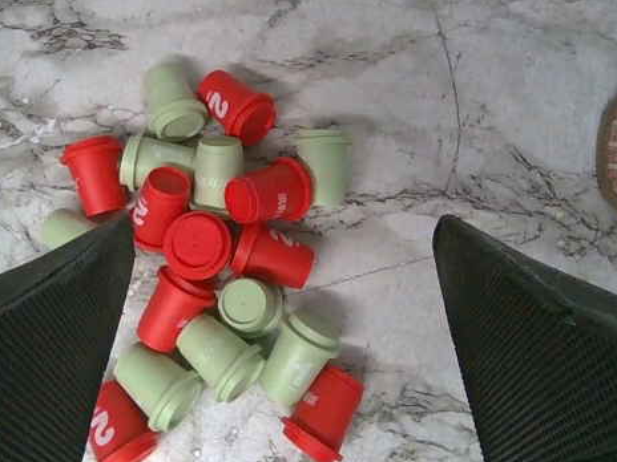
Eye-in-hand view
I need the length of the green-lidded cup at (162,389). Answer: 47 millimeters.
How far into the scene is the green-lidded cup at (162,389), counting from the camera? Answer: 272 millimeters.
